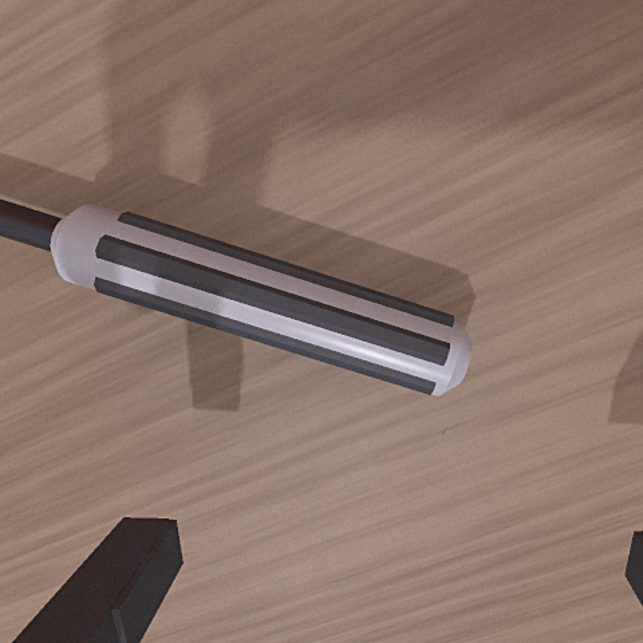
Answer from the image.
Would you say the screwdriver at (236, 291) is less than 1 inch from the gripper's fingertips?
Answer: No.
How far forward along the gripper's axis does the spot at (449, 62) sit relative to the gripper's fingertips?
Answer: 1.0 inches.
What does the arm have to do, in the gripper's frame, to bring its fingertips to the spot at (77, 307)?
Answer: Left: 2.7 inches, up: 1.4 inches and forward: 1.0 inches.
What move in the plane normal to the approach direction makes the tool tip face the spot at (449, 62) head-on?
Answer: Right: 0.3 inches and up: 3.2 inches.
